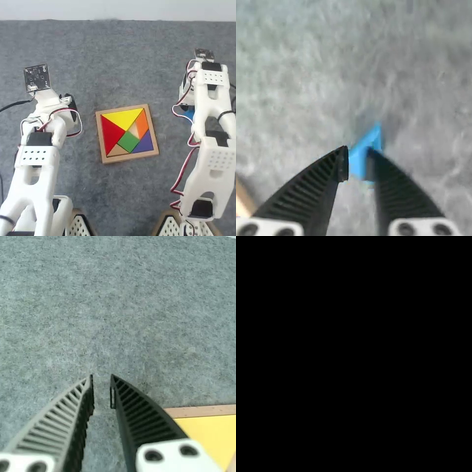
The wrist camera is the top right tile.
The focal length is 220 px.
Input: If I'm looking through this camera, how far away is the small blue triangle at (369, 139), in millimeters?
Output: 131
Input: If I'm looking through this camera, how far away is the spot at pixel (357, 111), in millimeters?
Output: 130
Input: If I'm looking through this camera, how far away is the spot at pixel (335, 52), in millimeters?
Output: 118
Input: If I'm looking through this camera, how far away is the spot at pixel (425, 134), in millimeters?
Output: 133
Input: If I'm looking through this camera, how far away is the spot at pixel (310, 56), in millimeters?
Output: 119
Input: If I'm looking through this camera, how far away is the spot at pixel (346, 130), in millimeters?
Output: 136
